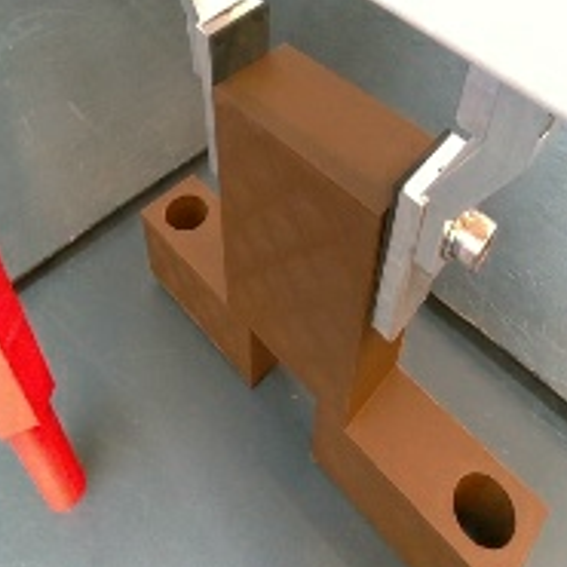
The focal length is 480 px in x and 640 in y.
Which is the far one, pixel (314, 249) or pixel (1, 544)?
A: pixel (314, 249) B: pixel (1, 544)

B

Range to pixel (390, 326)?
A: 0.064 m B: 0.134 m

B

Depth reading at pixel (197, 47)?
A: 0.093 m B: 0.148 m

B

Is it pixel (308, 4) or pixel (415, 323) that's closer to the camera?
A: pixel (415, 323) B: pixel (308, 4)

A

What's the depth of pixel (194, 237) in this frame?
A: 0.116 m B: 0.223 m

B

